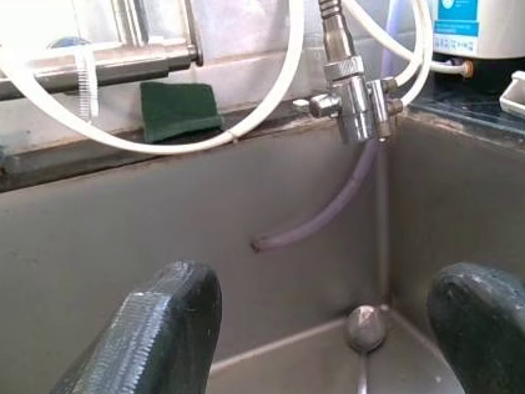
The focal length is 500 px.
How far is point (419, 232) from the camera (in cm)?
44.5
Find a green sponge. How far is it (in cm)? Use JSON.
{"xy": [175, 109], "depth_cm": 41.8}
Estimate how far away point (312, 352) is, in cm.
49.2
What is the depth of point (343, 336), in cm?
50.8
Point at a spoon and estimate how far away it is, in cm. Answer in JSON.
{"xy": [366, 331], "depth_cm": 49.0}
